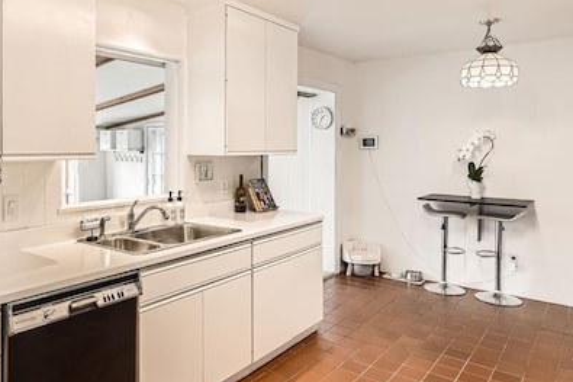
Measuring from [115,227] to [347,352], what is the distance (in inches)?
72.8

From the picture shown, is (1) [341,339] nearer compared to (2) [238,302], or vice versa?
(2) [238,302]

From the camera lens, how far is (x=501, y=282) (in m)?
4.82

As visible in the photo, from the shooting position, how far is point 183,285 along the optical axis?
2.39 metres

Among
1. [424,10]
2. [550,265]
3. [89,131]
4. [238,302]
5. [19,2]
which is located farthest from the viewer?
[550,265]

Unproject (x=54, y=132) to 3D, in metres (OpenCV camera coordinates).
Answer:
(-1.07, -0.26, 1.98)

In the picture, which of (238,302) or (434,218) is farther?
(434,218)

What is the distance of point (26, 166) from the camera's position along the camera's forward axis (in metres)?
2.23

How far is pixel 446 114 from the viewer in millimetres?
4968

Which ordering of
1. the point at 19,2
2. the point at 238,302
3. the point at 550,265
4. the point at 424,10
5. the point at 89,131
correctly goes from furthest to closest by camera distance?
the point at 550,265 > the point at 424,10 > the point at 238,302 > the point at 89,131 > the point at 19,2

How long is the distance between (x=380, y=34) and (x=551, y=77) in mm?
1674

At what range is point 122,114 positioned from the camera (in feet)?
9.92

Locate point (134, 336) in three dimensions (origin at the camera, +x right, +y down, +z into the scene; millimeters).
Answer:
(-711, 667, 2128)

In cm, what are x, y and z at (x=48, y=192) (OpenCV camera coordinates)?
(-128, 1, 234)

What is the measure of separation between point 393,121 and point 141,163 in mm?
3142

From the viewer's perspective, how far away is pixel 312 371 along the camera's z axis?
3131 millimetres

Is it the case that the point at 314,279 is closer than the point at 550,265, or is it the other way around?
the point at 314,279

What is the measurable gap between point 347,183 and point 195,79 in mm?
2743

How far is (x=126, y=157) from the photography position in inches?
118

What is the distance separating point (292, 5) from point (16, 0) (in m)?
1.85

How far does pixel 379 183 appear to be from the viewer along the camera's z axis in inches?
213

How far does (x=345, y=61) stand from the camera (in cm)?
527

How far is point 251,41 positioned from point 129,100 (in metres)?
0.95
